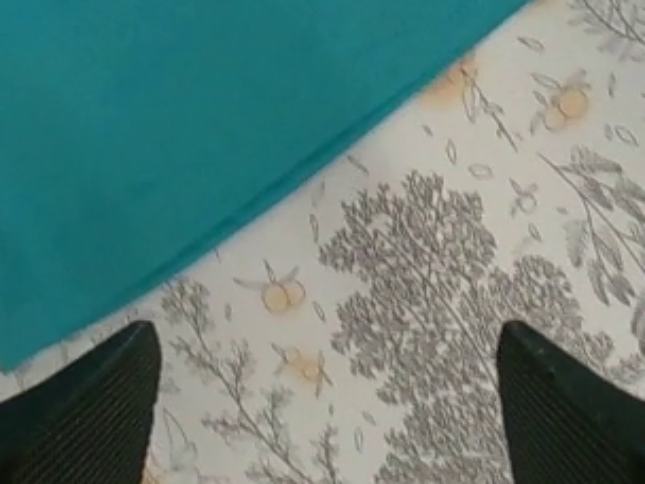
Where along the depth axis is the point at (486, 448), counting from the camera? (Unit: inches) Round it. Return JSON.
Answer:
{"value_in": 12}
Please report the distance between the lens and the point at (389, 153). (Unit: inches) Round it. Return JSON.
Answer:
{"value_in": 11}
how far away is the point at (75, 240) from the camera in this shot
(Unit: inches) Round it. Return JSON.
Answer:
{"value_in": 11}
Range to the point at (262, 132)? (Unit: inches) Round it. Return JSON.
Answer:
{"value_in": 11}
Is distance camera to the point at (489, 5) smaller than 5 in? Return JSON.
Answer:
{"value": false}
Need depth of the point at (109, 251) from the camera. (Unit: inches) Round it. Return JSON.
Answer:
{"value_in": 11}
